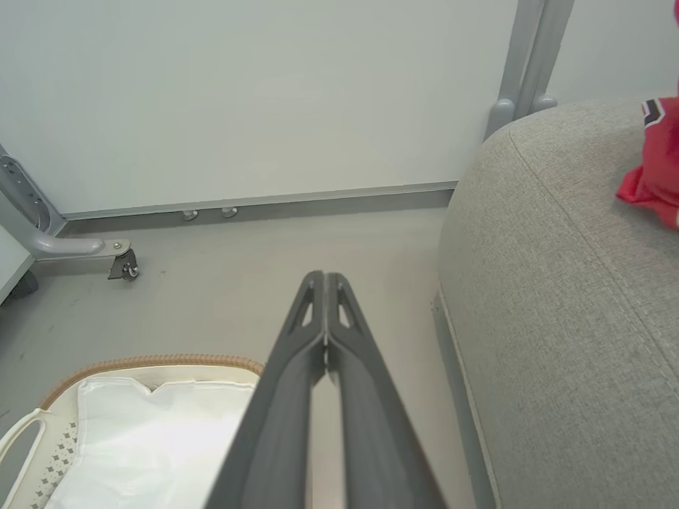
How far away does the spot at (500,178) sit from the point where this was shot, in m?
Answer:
Roughly 0.334 metres.
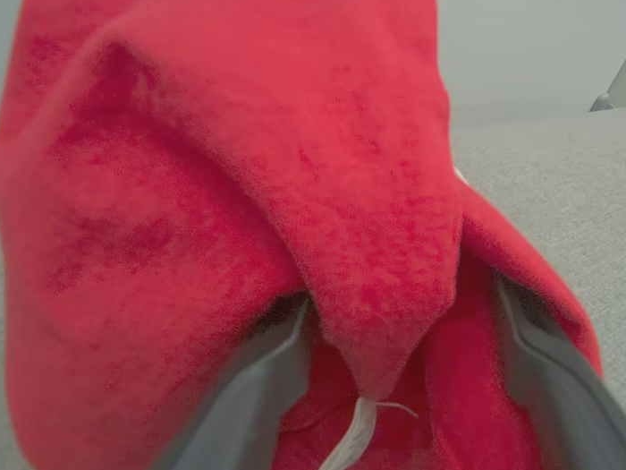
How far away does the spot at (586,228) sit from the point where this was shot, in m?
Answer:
Roughly 0.288 metres.
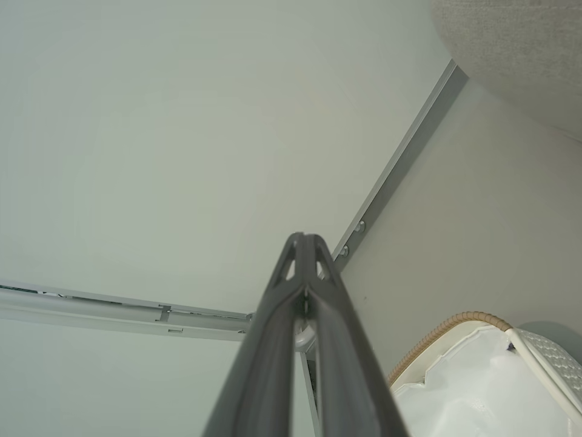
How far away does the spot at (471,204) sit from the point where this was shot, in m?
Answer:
Roughly 0.563 metres.
